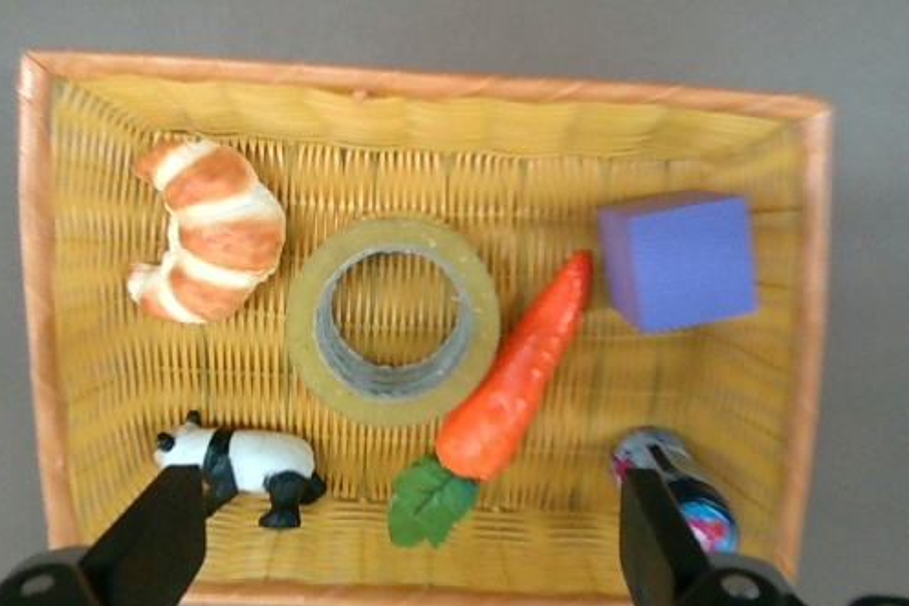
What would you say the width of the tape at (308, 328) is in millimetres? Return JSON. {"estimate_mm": 110}
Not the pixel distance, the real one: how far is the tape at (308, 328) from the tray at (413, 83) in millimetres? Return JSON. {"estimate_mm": 136}
